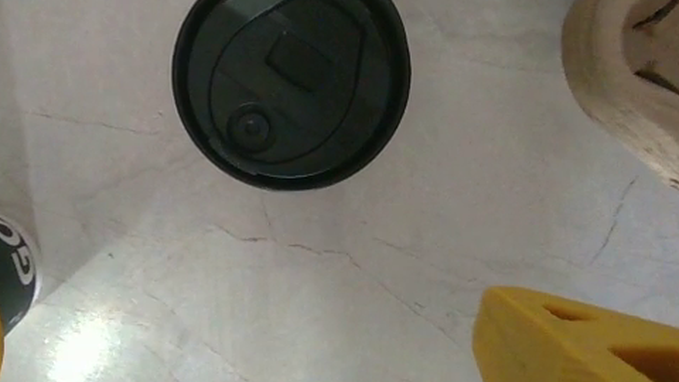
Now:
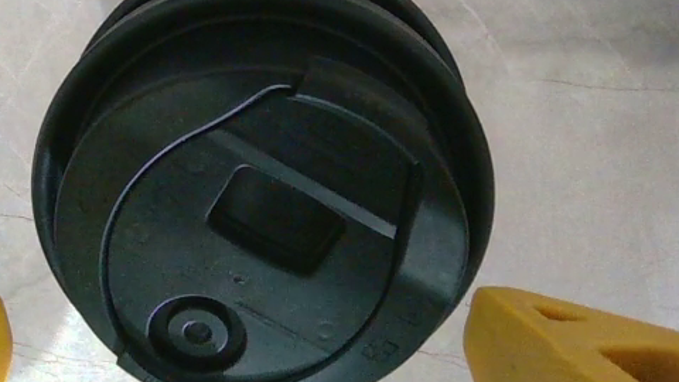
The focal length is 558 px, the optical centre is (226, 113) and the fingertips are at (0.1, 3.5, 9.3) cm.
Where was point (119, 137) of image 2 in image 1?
[227, 14]
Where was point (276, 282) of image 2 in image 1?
[295, 96]
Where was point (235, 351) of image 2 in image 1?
[270, 141]
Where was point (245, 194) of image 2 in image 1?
[284, 49]
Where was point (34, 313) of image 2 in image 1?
[128, 199]
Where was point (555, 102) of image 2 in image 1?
[479, 75]
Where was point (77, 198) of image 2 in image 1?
[200, 47]
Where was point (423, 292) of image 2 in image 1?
[368, 104]
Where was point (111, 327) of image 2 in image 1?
[208, 122]
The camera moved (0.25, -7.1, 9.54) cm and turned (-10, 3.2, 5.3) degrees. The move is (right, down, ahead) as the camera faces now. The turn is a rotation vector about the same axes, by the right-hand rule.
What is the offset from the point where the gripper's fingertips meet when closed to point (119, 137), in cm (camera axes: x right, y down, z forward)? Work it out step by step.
In image 1: (227, 14)
Lens distortion: small
With the camera's turn undone = (227, 14) rotated by (10, -3.2, -5.3) degrees = (181, -89)
Shift in y = -89 - 137 = -226 px
Pixels from centre = -89 - 113 = -202 px
Depth = (focal length · move down - pixels from centre · move ahead) / shift = (558 · (-7.1) - (-202) · 9.54) / (-226) = (-3961.8 - (-1927.08)) / (-226) = -2034.72 / (-226) = 9.0 cm
Right of the camera = (x - centre x) · depth / focal length = (119 - 226) · 9.0 / 558 = -1.7 cm
Down from the camera = (y - centre y) · depth / focal length = (137 - 113) · 9.0 / 558 = 0.4 cm
Offset = (right, down, depth) - fingertips = (-1.7, 0.4, 9.0) - (0.1, 3.5, 9.3) = (-1.8, -3.1, -0.3) cm
Between the fingers? no
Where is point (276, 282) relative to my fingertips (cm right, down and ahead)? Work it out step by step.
In image 1: (295, 96)
Lens distortion: small
With the camera's turn undone = (295, 96) rotated by (10, -3.2, -5.3) degrees = (258, -8)
Shift in y = -8 - 282 = -290 px
Pixels from centre = -8 - 113 = -121 px
Depth = (focal length · move down - pixels from centre · move ahead) / shift = (558 · (-7.1) - (-121) · 9.54) / (-290) = (-3961.8 - (-1154.34)) / (-290) = -2807.46 / (-290) = 9.7 cm
Right of the camera = (x - centre x) · depth / focal length = (276 - 226) · 9.7 / 558 = 0.9 cm
Down from the camera = (y - centre y) · depth / focal length = (282 - 113) · 9.7 / 558 = 2.9 cm
Offset = (right, down, depth) - fingertips = (0.9, 2.9, 9.7) - (0.1, 3.5, 9.3) = (0.8, -0.6, 0.4) cm
Between the fingers? maybe
